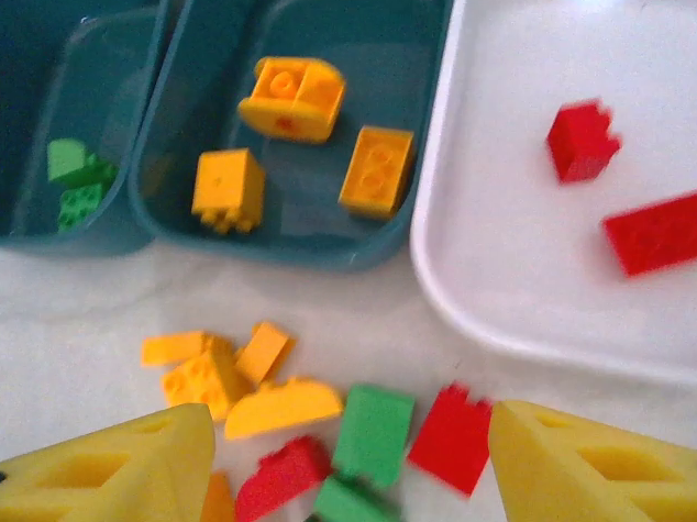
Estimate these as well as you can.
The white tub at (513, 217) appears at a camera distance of 0.246 m.
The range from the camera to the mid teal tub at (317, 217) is 0.273 m.
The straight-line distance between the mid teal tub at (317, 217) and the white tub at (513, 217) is 0.117 m.
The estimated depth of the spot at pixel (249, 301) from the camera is 0.271 m.
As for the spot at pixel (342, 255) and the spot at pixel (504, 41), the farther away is the spot at pixel (504, 41).
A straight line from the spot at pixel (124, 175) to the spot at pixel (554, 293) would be 0.247 m long.
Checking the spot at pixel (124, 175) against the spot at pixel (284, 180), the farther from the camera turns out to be the spot at pixel (284, 180).
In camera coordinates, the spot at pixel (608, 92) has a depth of 0.254 m.
